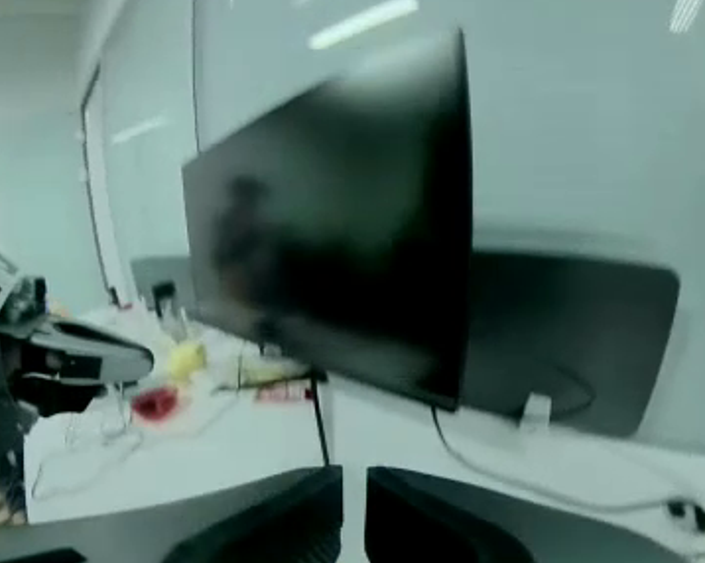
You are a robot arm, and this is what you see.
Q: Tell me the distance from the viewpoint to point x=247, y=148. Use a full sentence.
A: The camera sees point x=247, y=148 at a depth of 42.8 centimeters.
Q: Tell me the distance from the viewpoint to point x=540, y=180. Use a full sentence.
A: The camera sees point x=540, y=180 at a depth of 35.4 centimeters.
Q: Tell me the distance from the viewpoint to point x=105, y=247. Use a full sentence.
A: The camera sees point x=105, y=247 at a depth of 150.5 centimeters.
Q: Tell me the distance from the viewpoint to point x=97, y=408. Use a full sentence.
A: The camera sees point x=97, y=408 at a depth of 44.8 centimeters.
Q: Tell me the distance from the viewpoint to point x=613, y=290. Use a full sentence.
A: The camera sees point x=613, y=290 at a depth of 27.8 centimeters.
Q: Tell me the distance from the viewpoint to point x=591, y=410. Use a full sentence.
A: The camera sees point x=591, y=410 at a depth of 30.5 centimeters.
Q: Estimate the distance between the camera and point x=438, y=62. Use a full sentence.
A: The depth at point x=438, y=62 is 24.3 centimeters.
